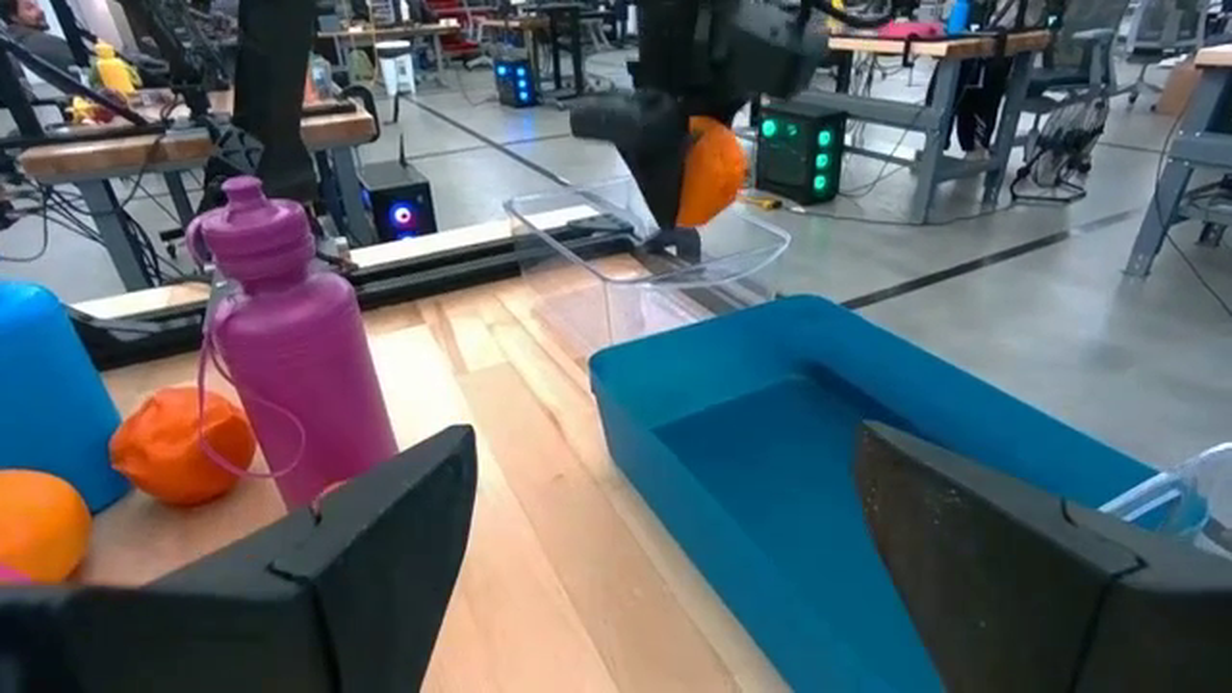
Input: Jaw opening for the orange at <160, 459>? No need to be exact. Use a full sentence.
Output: The breadth of the orange at <160, 459> is about 7 cm.
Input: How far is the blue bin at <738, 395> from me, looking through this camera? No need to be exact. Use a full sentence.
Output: The range from the camera to the blue bin at <738, 395> is 46 cm.
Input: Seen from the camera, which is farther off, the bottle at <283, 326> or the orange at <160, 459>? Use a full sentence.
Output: Comparing how far the bottle at <283, 326> and the orange at <160, 459> are from the camera, the farther is the orange.
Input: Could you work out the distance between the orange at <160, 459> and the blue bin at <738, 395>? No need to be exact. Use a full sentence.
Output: The vector from the orange at <160, 459> to the blue bin at <738, 395> has a length of 36 cm.
